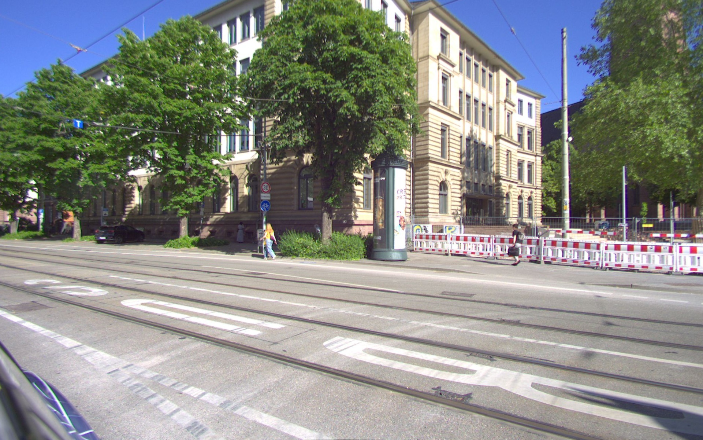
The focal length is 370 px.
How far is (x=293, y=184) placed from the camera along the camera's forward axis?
26.0 m

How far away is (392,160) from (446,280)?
6763 millimetres

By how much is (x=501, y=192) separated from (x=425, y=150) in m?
15.3

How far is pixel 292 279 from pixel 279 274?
4.04 ft

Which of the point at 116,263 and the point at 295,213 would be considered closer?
the point at 116,263

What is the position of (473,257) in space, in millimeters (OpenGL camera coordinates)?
(6479, -1904, -18530)

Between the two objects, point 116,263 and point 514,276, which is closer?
point 514,276

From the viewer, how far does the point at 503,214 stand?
4144 centimetres

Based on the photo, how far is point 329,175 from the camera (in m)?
17.9

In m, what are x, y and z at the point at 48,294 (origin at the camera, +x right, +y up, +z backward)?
(-6.42, -1.60, -7.88)

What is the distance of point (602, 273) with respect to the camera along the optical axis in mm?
12673

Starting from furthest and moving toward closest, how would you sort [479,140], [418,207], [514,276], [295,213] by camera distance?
[479,140]
[418,207]
[295,213]
[514,276]

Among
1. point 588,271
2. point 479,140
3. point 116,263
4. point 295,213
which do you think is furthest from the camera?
point 479,140

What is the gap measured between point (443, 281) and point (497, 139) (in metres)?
35.2

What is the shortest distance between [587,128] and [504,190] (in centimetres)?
1797

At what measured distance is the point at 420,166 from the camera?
30469mm

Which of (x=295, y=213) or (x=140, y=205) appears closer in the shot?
(x=295, y=213)

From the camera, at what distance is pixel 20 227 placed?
49899 mm

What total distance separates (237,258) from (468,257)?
11.7 metres

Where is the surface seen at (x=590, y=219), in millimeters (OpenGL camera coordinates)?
(44173, -68, -65945)

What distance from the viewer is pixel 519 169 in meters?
49.5

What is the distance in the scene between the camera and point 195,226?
3239 cm

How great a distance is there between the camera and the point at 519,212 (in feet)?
161
